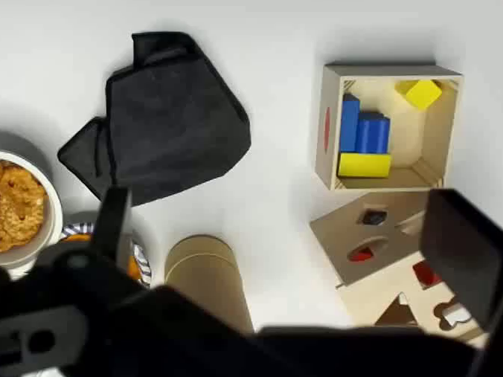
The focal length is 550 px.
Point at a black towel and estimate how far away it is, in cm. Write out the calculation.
Position in the image: (170, 140)
Endpoints: (93, 192), (214, 68)
Size in pixels = √((214 − 93)² + (192 − 68)²) = 173 px
Physical size ≈ 20.7 cm
Depth = focal length × physical size / size in pixels = 550 × 20.7 / 173 = 65.8 cm
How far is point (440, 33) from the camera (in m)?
0.619
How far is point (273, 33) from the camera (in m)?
0.613
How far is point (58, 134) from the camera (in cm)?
64.2
